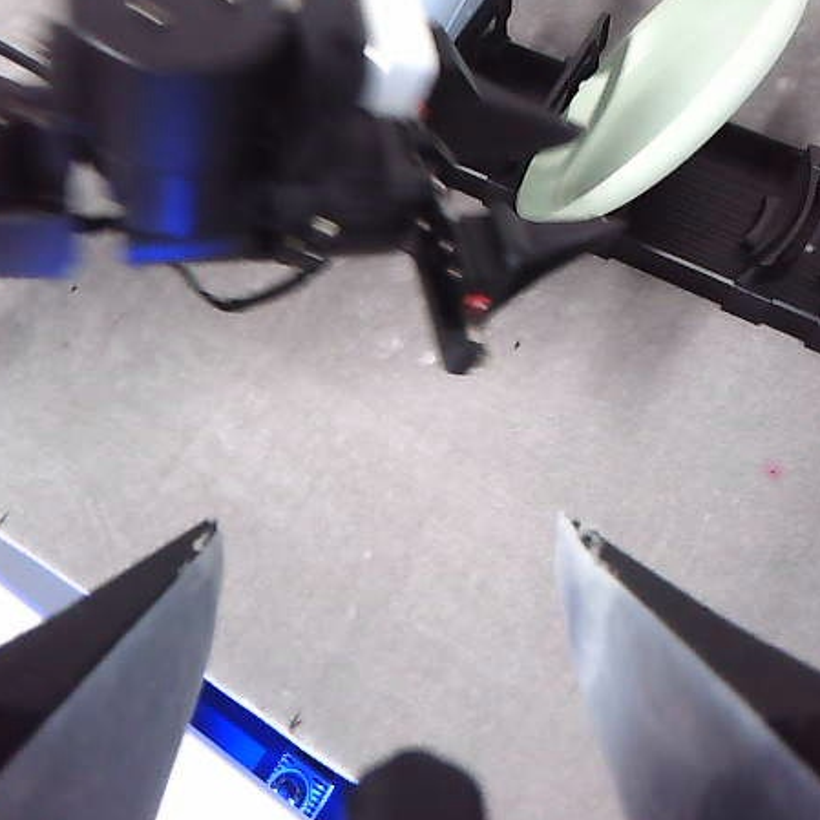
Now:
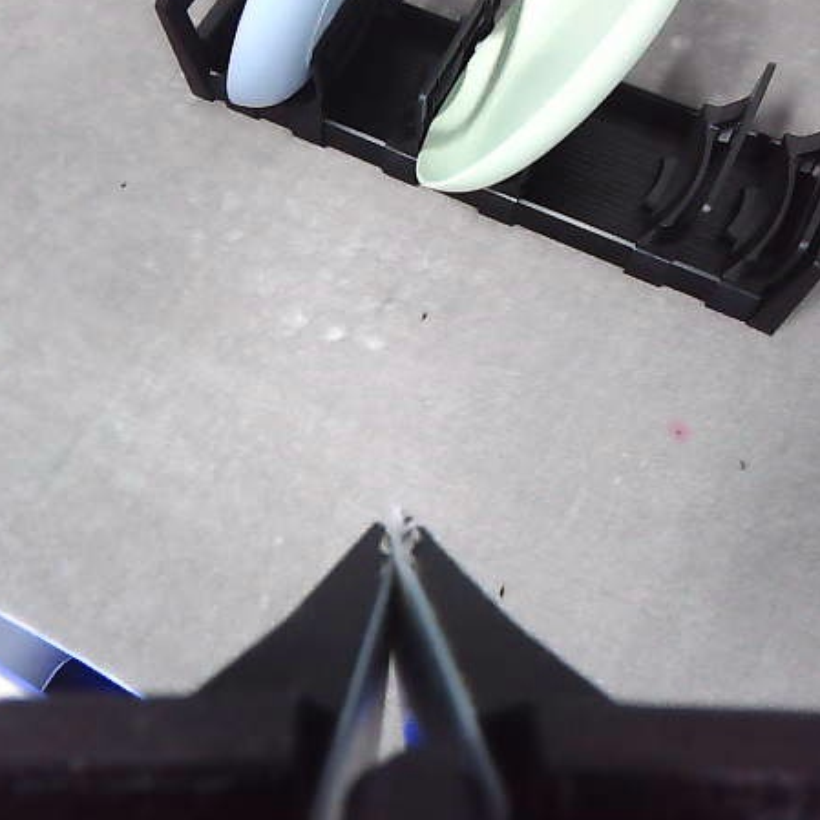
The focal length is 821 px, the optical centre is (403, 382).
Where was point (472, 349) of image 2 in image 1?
[563, 379]
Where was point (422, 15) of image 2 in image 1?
[528, 55]
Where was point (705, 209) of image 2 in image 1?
[808, 249]
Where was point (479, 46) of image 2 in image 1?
[583, 86]
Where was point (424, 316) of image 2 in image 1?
[517, 345]
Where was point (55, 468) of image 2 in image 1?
[163, 473]
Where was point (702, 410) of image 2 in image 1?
[797, 450]
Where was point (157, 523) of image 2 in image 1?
[254, 530]
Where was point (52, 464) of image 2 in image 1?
[160, 469]
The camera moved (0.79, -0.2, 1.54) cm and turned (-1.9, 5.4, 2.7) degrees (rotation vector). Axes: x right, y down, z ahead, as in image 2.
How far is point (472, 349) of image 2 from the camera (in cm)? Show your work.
Match in image 1: (563, 379)
Lens distortion: small
With the camera's turn undone = (563, 379) rotated by (1.9, -5.4, -2.7) degrees = (483, 346)
Parallax in x = 483 - 472 = 11 px
Pixels from centre = 483 - 403 = 80 px
Depth = (focal length · move right - pixels from centre · move ahead) / parallax = (821 · 0.79 - 80 · 1.54) / 11 = (648.59 - 123.2) / 11 = 525.39 / 11 = 47.8 cm
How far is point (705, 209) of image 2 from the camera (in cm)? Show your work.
Match in image 1: (808, 249)
Lens distortion: small
With the camera's turn undone = (808, 249) rotated by (1.9, -5.4, -2.7) degrees = (711, 210)
Parallax in x = 711 - 705 = 6 px, too small to triangulate
Depth ≈ 47.7 cm
